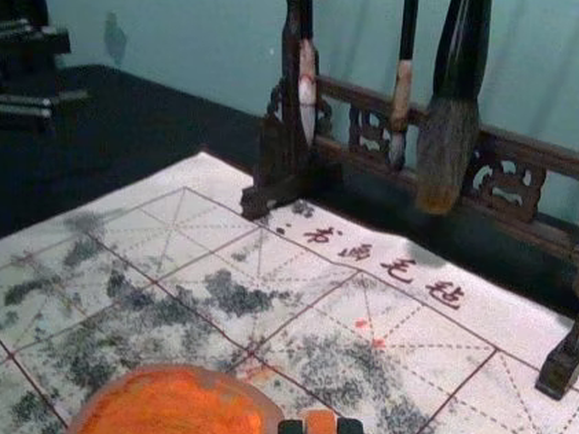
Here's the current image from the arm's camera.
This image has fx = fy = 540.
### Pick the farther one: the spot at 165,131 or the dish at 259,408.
spot at 165,131

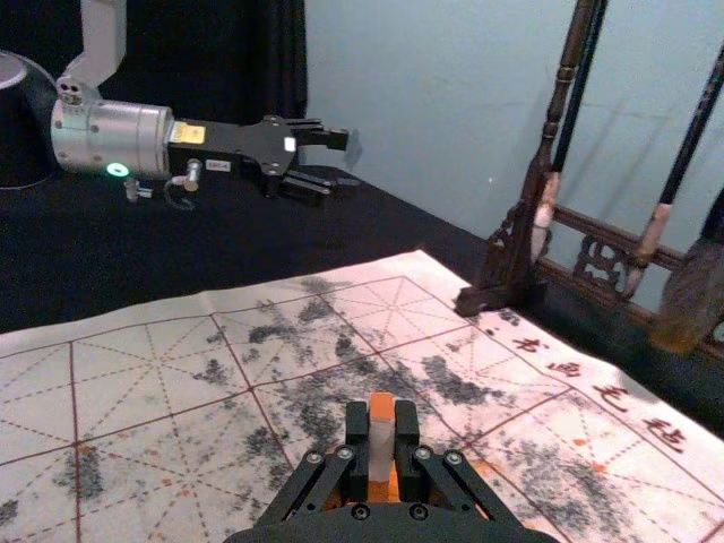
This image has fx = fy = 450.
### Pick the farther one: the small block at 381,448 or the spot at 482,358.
spot at 482,358

